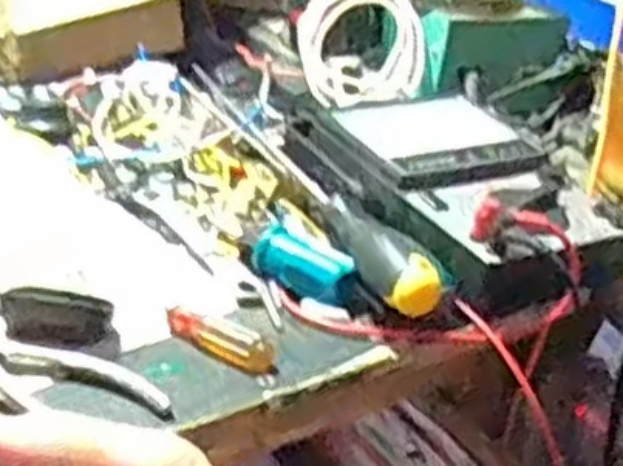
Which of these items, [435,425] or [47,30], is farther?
[47,30]

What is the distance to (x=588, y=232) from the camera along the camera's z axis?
555 millimetres

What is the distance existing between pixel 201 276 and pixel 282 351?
0.210 ft

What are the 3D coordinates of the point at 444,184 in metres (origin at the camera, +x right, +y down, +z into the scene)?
(0.072, -0.026, 0.582)

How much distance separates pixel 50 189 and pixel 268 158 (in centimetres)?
12.9

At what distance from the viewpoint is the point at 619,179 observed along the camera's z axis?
0.655m

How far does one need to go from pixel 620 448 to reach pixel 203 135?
12.47 inches

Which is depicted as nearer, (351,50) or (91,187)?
(91,187)

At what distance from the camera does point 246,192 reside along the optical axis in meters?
0.611

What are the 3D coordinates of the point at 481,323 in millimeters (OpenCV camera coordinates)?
(84, 45, 529)

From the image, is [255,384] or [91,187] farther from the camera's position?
[91,187]

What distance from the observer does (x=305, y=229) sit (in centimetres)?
61.1

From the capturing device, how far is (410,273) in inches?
19.23

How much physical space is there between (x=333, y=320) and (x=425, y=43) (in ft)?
0.958

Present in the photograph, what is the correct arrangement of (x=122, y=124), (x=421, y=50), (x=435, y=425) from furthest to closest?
(x=421, y=50) → (x=122, y=124) → (x=435, y=425)

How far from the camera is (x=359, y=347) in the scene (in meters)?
0.503

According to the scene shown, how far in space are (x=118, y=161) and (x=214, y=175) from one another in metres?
0.057

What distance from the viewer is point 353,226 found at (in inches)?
20.83

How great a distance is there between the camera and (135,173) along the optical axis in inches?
24.17

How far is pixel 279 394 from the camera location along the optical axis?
0.468 metres

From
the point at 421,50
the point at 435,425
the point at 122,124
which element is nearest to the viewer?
the point at 435,425

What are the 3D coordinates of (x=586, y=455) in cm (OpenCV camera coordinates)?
(17.1, 13.9, 66.1)

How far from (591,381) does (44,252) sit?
1.088 feet
